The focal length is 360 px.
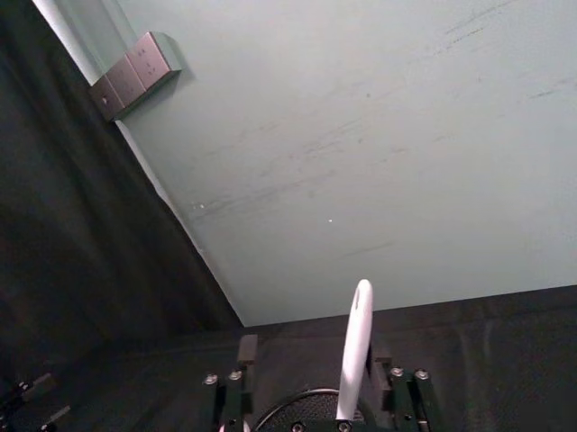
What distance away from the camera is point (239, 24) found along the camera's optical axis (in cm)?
68.7

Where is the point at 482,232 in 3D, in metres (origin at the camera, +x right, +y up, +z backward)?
(0.368, -0.030, -0.666)

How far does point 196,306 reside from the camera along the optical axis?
0.982m

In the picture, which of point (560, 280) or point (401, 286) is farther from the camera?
point (401, 286)

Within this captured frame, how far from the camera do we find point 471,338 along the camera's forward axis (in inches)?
13.88

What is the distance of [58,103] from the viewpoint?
846 mm

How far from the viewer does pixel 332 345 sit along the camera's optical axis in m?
0.443

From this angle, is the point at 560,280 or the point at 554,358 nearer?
the point at 554,358

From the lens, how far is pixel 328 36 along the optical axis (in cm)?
63.2

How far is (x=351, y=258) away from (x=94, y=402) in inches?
22.14

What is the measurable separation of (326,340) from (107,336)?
0.678 meters

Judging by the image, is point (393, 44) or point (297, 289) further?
point (297, 289)

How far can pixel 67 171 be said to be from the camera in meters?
0.848

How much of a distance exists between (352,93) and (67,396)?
0.789 m

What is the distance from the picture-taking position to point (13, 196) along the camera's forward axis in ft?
2.574

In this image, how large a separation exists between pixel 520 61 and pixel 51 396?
3.420ft

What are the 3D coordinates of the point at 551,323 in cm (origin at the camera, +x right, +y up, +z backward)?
(24.3, -9.9, -32.5)
